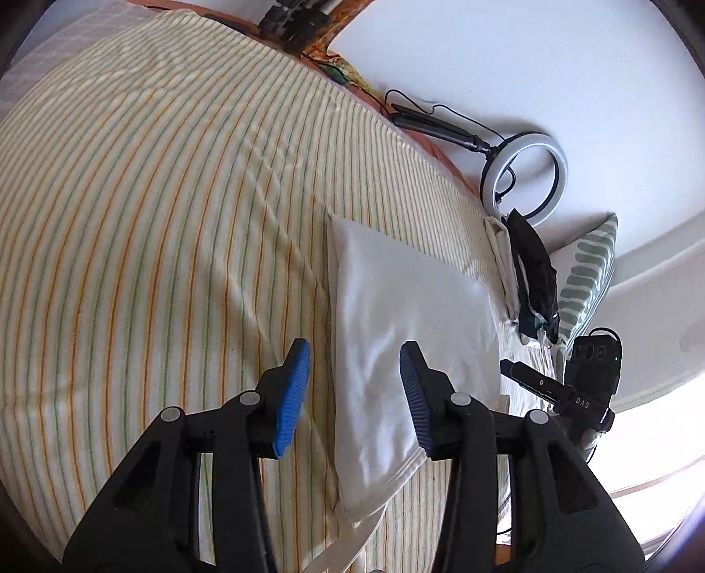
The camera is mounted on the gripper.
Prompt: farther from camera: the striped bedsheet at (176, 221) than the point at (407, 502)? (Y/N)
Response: N.

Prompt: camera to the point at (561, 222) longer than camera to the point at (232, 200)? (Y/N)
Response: Y.

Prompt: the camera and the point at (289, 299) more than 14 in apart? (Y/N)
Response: N.

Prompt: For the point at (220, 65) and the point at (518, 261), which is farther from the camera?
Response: The point at (518, 261) lies farther out.

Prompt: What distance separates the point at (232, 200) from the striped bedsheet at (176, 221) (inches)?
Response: approx 1.4 in

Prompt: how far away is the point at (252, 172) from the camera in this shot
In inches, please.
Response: Depth: 6.1 in.

